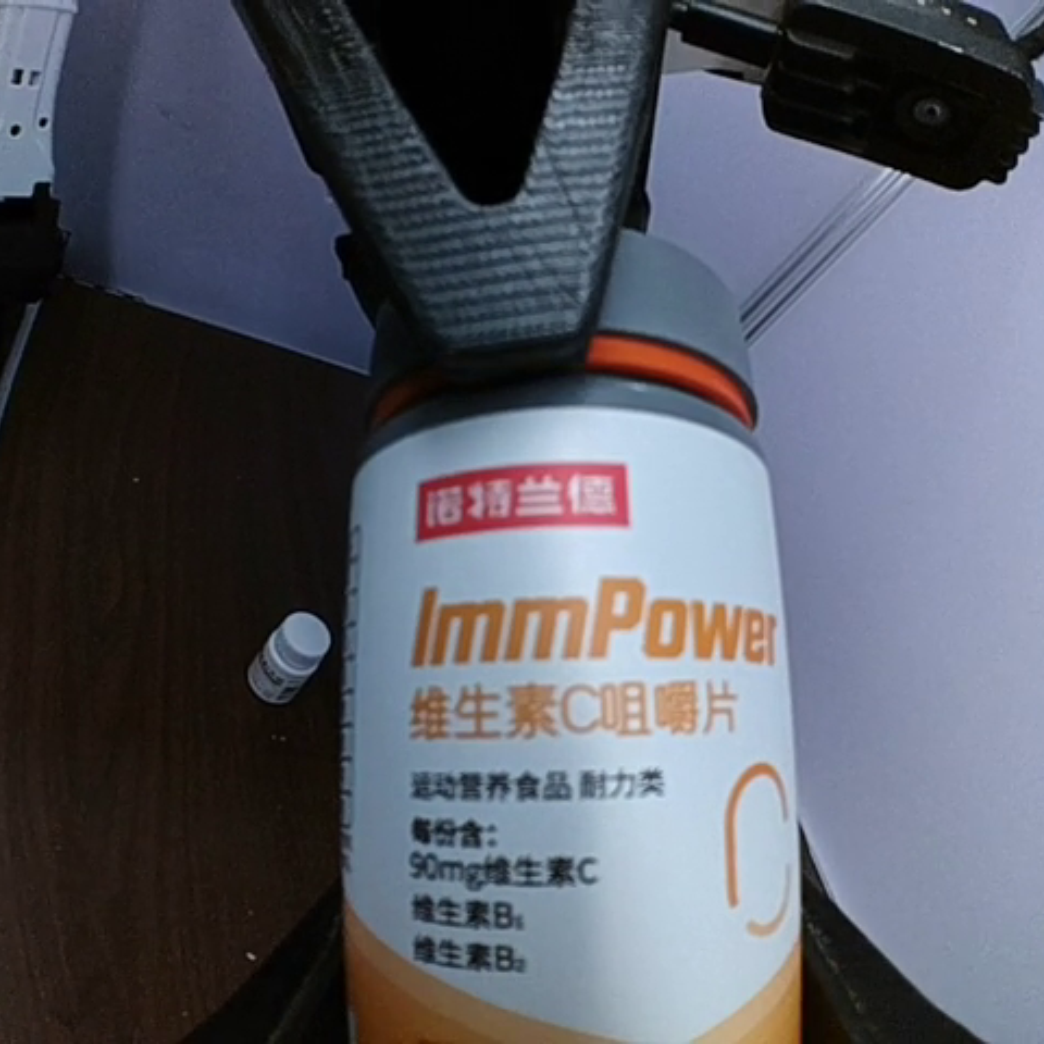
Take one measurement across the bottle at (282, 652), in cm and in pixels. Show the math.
Real size ≈ 2.9 cm
Edges: (268, 641), (309, 674)
Apparent size = √((309 − 268)² + (674 − 641)²) = 53 px
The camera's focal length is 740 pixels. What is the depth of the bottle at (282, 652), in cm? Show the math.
Distance from the camera = focal length × real size / apparent size = 740 × 2.9 / 53 = 40.5 cm
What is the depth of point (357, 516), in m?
0.078
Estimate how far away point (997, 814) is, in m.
0.557
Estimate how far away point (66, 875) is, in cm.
26.5
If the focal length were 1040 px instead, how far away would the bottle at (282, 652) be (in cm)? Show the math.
Distance from the camera = focal length × real size / apparent size = 1040 × 2.9 / 53 = 56.9 cm
